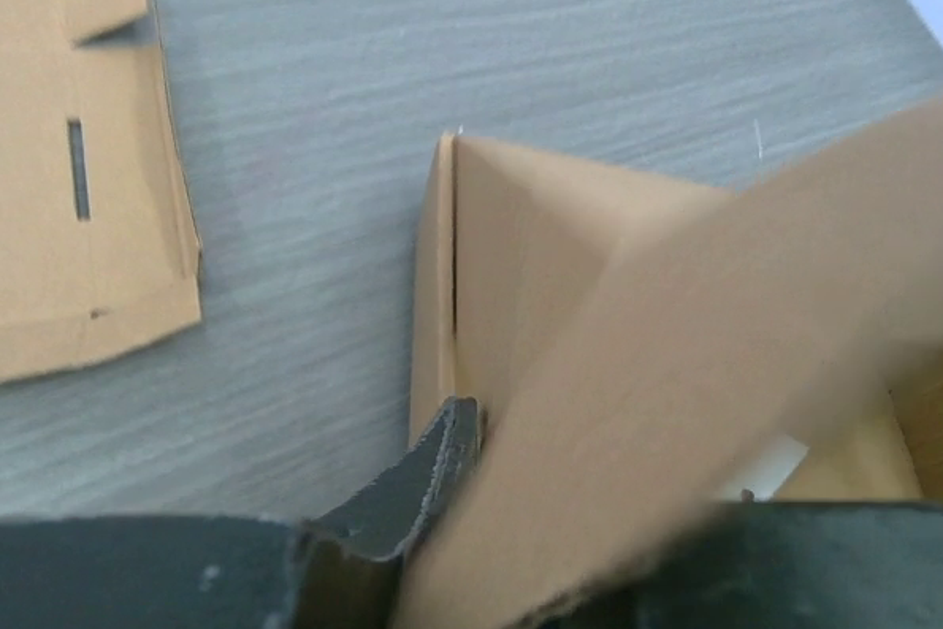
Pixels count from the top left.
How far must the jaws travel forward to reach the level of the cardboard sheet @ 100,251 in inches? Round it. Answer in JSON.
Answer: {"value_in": 4}
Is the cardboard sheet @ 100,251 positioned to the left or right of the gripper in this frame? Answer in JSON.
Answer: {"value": "left"}
